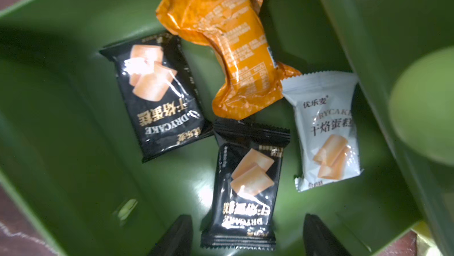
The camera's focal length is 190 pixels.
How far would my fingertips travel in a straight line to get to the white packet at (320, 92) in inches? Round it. 3 inches.
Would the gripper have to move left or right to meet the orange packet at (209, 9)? Pretty sure it's left.
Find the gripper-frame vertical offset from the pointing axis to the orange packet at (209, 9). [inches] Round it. 3 inches up in the wrist view.
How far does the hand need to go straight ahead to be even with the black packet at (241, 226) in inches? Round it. 1 inch along the approach axis.
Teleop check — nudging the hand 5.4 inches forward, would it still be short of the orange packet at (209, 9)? No.
